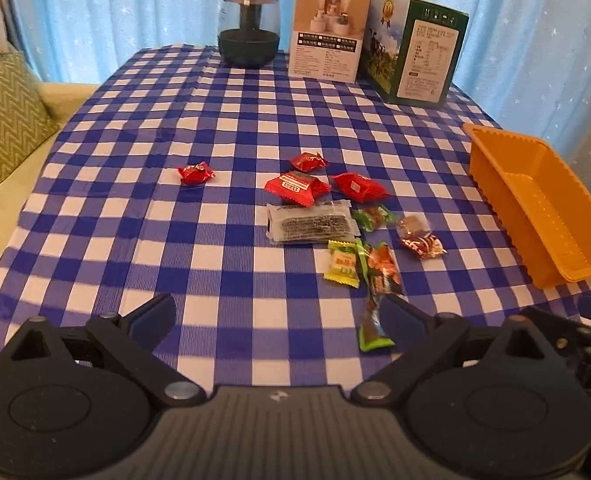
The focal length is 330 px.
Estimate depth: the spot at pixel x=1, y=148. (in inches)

27.6in

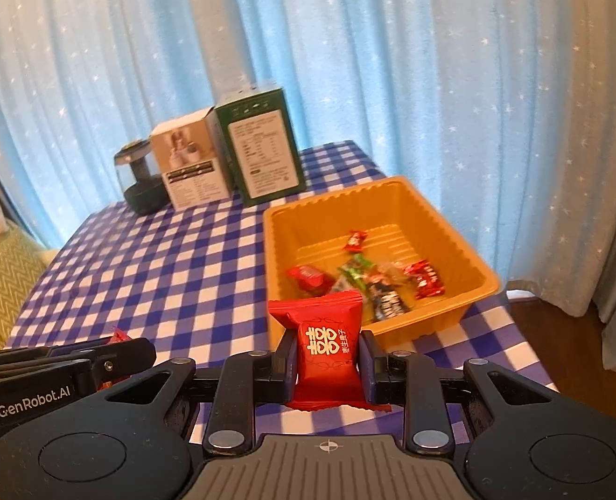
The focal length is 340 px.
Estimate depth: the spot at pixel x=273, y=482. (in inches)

1.8in

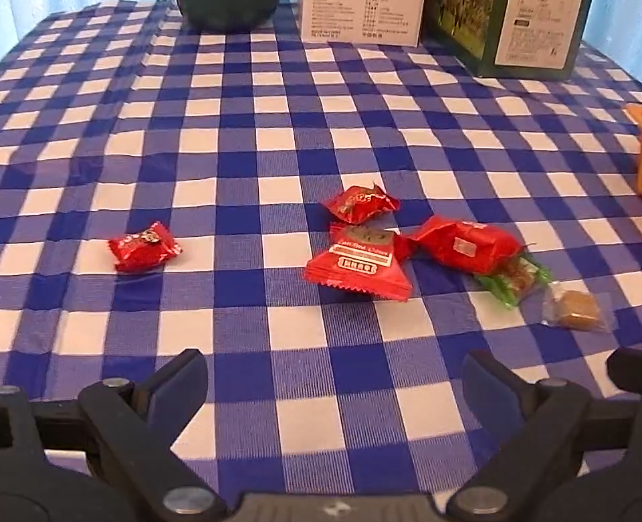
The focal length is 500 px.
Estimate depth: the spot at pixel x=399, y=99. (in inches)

16.5in

